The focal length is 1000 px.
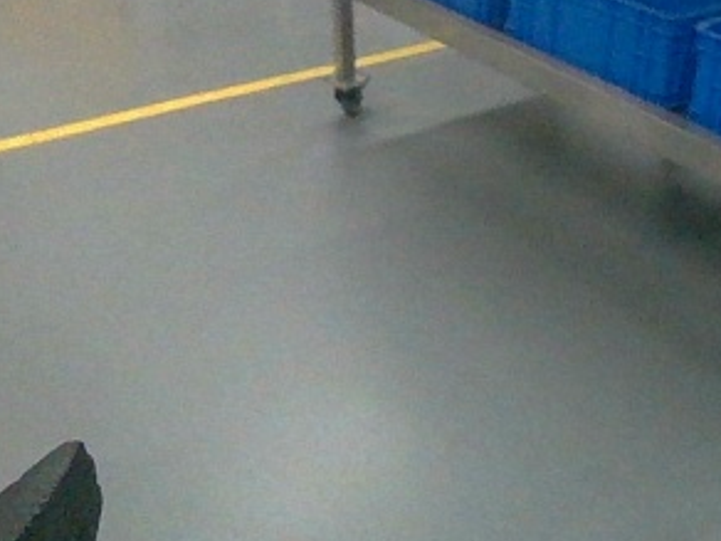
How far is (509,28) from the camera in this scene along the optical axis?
1.901 m

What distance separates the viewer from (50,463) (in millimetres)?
97

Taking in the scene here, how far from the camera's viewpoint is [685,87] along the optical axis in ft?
5.258

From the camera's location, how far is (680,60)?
5.170ft

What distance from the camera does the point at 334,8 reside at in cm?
236.8

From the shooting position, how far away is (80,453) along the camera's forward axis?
0.102 meters

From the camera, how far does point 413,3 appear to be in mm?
2082
